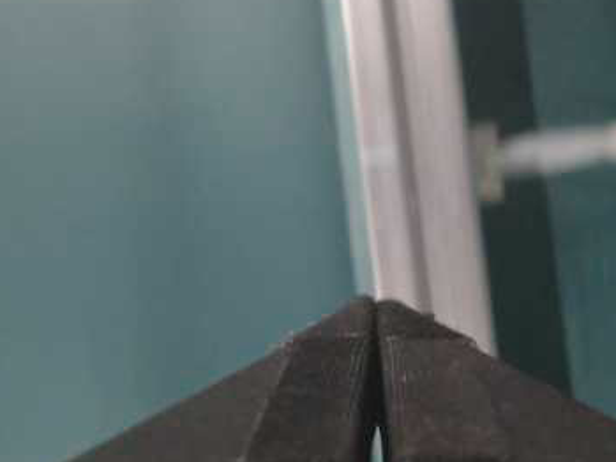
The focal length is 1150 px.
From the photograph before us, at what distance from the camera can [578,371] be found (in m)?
0.34

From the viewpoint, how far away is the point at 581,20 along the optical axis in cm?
35.4

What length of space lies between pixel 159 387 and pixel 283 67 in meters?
0.11

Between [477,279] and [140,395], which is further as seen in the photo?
[140,395]

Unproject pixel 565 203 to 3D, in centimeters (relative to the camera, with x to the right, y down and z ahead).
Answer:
(7.9, -0.8, 35.0)

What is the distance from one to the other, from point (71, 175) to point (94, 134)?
15 mm

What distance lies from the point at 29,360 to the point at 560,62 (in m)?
0.19

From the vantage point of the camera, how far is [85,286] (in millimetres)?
371

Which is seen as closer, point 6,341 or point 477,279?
point 477,279

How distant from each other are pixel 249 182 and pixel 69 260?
63mm

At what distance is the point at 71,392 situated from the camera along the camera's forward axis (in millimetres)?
368

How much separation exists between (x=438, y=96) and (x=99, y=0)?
12.8cm

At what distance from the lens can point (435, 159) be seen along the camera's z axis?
1.006ft

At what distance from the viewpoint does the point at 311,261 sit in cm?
36.1

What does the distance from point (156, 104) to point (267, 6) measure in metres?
0.05

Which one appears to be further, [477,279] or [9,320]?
[9,320]

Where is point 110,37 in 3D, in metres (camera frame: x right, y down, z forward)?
(-0.063, -0.062, 0.375)

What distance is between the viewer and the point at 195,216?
1.206ft

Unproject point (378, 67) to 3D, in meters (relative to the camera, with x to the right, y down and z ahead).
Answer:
(0.019, -0.044, 0.313)

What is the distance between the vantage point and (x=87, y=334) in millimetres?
369

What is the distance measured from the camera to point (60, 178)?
14.73 inches
